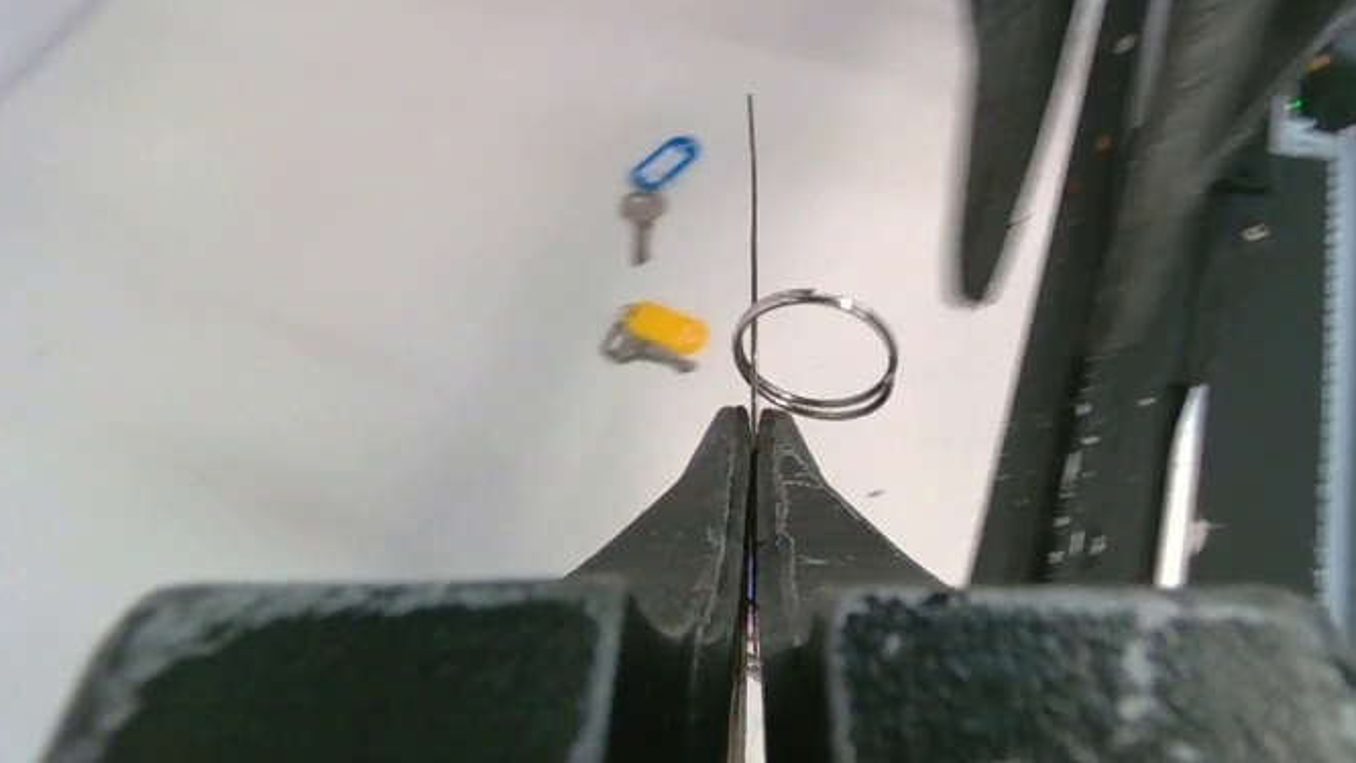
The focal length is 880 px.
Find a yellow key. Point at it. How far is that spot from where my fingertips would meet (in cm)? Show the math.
Where the fingertips would meet: at (755, 431), depth ≈ 14.9 cm
Yellow key: at (660, 324), depth ≈ 48.3 cm
Forward = object depth − fingertip depth = 48.3 − 14.9 = 33.4 cm
Right of the fingertips ≈ -5.6 cm
Down from the fingertips ≈ -1.9 cm
Total distance = √(forward² + right² + down²) = √(33.4² + (-5.6)² + (-1.9)²) = 33.9 cm
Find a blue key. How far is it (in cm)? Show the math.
Pixel: (679, 149)
Edges: (635, 188), (695, 139)
Span in pixels = √((695 − 635)² + (188 − 139)²) = 77 px
Actual span ≈ 5.0 cm
Depth = focal length × actual span / span in pixels = 880 × 5.0 / 77 = 57.1 cm
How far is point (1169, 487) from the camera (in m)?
0.426
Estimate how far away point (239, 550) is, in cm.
43.5
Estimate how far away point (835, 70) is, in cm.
58.2
